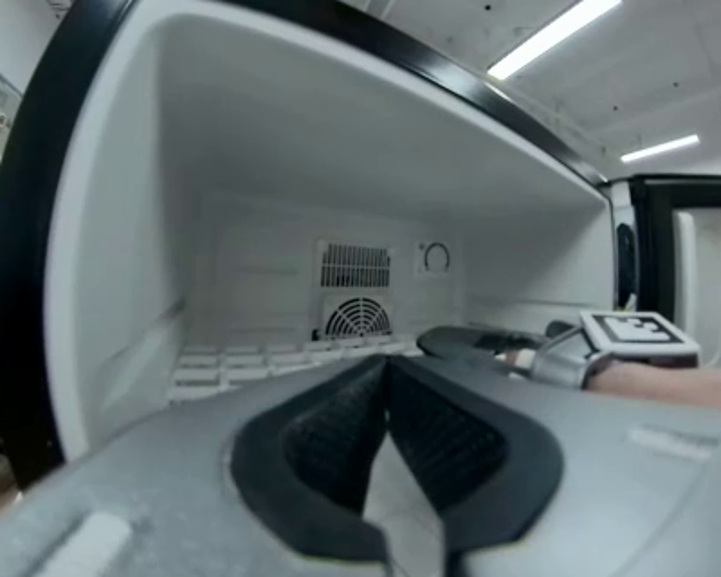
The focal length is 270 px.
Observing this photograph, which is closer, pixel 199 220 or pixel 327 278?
pixel 199 220

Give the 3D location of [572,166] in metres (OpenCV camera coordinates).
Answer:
(0.163, -0.085, 0.160)

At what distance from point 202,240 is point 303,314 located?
0.397 feet

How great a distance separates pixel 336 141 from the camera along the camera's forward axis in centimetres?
12.8

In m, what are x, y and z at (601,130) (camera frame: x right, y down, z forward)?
(3.898, -2.311, 2.948)

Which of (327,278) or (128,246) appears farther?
(327,278)

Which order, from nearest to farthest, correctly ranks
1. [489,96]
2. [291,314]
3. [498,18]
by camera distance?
[489,96] < [291,314] < [498,18]

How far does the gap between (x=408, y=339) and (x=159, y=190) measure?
11.87 inches

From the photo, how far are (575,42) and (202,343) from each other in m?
3.726

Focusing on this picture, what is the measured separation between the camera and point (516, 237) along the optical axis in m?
0.310

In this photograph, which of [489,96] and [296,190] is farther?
[296,190]

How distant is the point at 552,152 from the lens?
143mm

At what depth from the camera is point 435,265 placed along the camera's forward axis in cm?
36.5

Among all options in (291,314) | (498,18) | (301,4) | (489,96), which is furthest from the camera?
(498,18)

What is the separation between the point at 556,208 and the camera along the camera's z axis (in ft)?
0.772

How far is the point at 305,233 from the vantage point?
27.2 centimetres

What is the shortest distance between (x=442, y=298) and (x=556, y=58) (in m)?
3.562

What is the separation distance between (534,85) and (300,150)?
399.9cm

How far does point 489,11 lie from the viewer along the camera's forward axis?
1.576 metres

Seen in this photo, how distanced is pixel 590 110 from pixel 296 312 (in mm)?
4830

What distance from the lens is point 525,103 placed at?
8.946ft

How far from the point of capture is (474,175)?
6.55 inches

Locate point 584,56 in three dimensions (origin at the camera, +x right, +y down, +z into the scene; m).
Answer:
(2.535, -2.416, 1.742)
